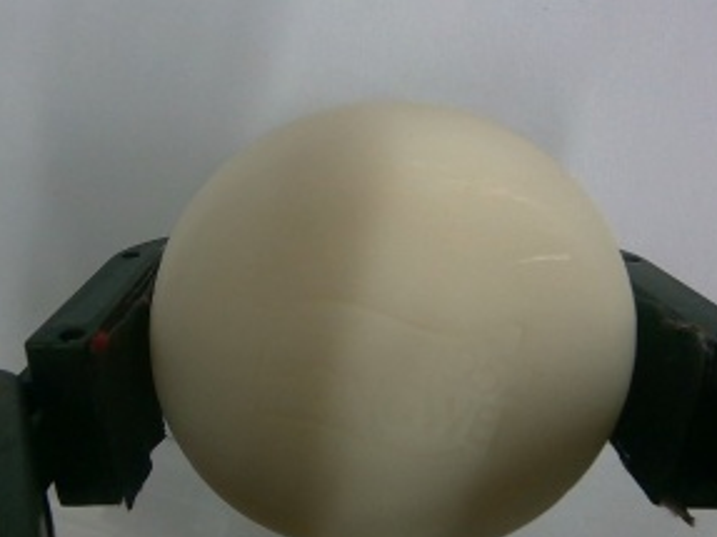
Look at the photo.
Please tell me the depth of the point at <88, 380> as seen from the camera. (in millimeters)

66 millimeters

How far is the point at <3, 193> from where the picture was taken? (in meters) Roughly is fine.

0.12 meters

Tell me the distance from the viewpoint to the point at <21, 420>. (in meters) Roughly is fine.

0.06 meters

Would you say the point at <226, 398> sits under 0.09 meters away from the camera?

yes

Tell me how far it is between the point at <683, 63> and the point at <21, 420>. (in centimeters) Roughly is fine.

14 centimeters

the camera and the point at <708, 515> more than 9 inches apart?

no

